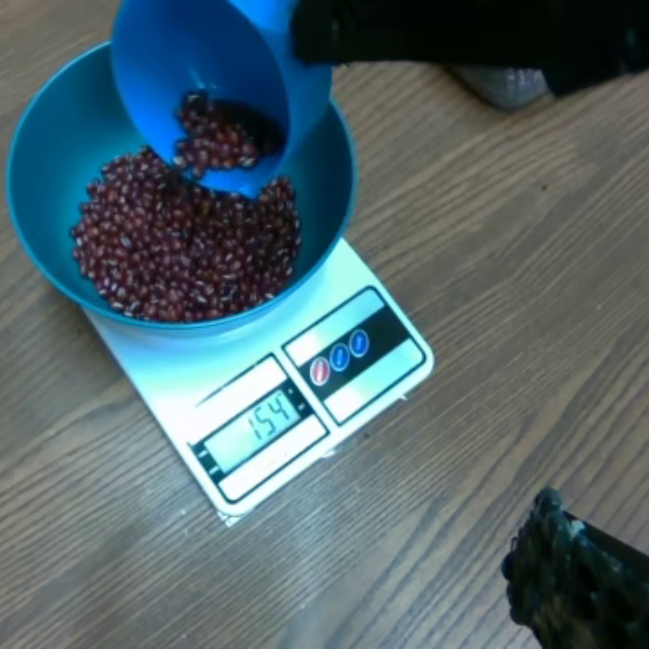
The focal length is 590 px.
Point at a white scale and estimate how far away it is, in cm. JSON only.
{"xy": [264, 390], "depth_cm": 32.8}
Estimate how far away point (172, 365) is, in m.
0.327
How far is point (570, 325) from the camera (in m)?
0.365
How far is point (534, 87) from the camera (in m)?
0.392
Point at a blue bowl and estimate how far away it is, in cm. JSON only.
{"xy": [74, 134], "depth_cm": 31.7}
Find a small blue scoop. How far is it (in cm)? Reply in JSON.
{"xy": [211, 45], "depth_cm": 23.4}
